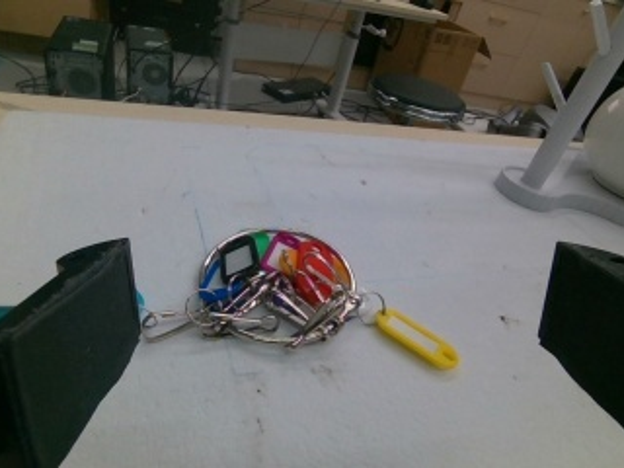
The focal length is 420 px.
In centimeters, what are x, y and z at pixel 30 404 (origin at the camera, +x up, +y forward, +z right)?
(-2.3, 5.4, -3.7)

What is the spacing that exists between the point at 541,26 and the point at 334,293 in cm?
309.3

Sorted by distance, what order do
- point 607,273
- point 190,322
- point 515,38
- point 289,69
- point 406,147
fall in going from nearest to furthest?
point 607,273 → point 190,322 → point 406,147 → point 289,69 → point 515,38

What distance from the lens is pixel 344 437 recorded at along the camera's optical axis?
17.7cm

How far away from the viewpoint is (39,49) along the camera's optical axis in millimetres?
2025

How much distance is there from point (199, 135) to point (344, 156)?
0.13m

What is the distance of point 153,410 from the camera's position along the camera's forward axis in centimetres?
16.6

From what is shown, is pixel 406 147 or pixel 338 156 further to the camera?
pixel 406 147

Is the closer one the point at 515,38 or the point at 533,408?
the point at 533,408

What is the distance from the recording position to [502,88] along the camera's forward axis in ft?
9.43

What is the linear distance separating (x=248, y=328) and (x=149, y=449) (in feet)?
0.22

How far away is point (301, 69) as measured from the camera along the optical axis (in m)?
2.40

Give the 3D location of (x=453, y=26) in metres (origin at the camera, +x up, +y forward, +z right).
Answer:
(1.043, 2.142, 0.707)

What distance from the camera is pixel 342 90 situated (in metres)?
2.12

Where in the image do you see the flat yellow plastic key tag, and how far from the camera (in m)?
(416,340), 0.229 m

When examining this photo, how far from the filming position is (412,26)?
85.17 inches

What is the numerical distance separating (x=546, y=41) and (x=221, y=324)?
10.538ft

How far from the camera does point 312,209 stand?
309 mm
